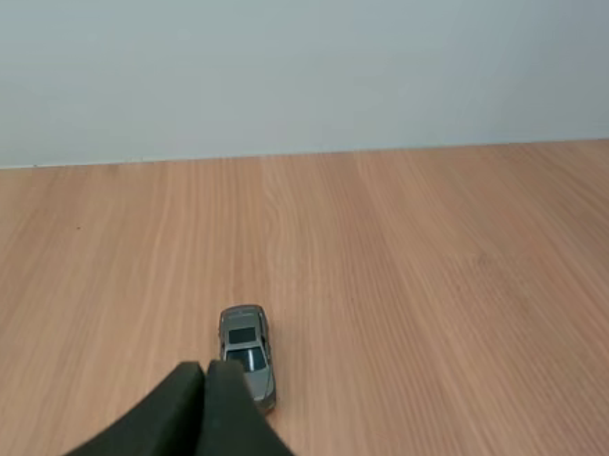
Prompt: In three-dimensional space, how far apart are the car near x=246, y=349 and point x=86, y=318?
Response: approximately 10.9 cm

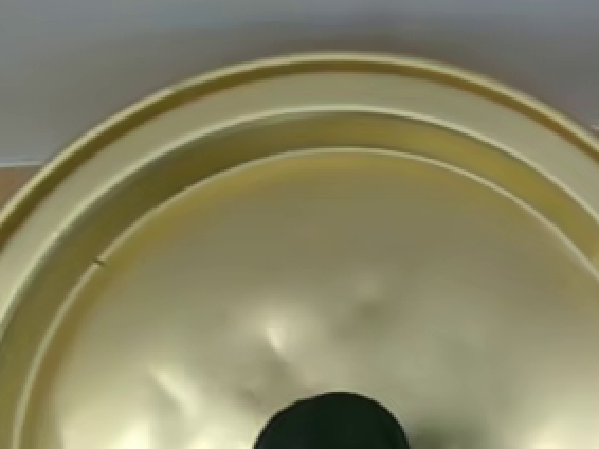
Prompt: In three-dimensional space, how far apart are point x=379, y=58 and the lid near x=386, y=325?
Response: approximately 5.5 cm

